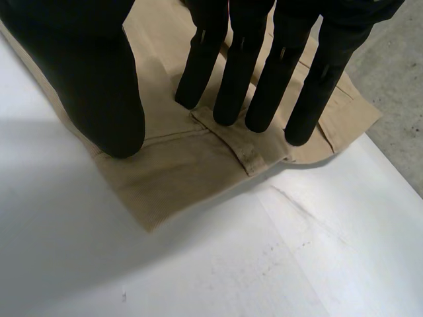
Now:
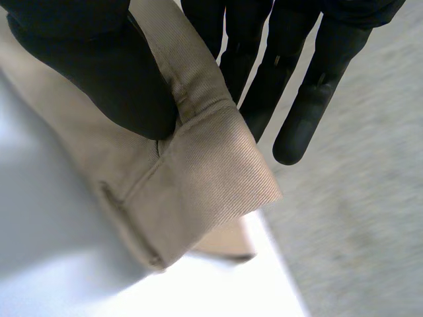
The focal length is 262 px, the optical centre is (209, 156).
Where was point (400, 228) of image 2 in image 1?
out of view
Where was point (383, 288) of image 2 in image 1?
out of view
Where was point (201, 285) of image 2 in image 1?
[385, 216]
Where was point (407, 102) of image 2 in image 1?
out of view
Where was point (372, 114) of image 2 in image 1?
out of view
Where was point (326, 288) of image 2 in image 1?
out of view
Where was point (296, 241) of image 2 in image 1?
out of view
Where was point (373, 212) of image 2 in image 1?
out of view
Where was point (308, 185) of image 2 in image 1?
out of view
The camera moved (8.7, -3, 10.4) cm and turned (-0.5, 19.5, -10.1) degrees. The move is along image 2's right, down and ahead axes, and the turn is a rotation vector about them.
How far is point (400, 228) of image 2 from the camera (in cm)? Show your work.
In image 1: out of view, so can't triangulate
Depth by eye ≈ 46.3 cm
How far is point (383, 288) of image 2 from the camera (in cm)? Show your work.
In image 1: out of view, so can't triangulate
Depth by eye ≈ 47.1 cm
